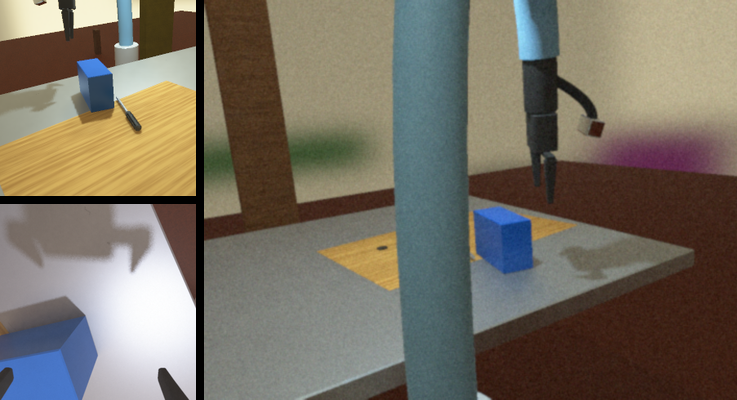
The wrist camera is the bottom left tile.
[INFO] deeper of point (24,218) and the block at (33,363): point (24,218)
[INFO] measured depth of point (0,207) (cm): 21.0
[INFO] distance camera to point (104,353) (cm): 23.1
